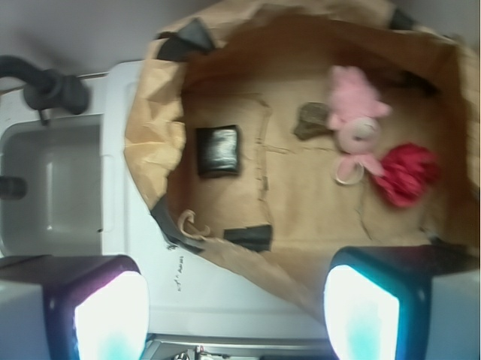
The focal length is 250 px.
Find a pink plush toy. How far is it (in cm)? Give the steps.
Location: (355, 103)
Edge pixels: (353, 183), (363, 72)
Size in pixels = sqrt((363 - 353)**2 + (183 - 72)**2) = 111 px
Actual size ~ 10.2 cm
Depth = focal length * actual size / size in pixels = 250 * 10.2 / 111 = 23.0 cm
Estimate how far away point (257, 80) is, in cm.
25.3
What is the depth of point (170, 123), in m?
0.154
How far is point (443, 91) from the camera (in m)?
0.183
